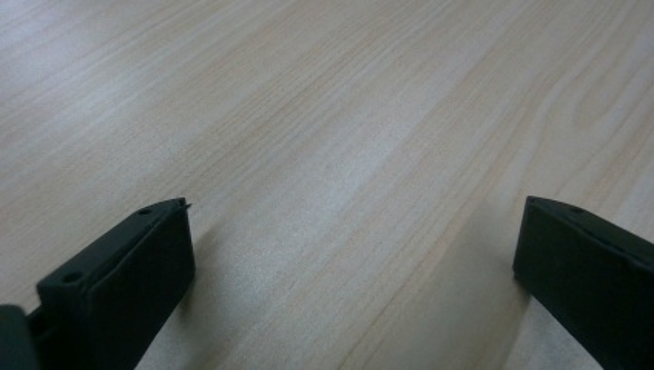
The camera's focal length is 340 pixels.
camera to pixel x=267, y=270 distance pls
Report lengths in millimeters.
95mm
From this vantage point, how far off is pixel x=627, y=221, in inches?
4.1in
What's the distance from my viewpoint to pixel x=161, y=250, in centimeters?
7.0cm
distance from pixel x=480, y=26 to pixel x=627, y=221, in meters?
0.096m
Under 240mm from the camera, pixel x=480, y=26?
yes
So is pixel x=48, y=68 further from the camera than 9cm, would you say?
yes
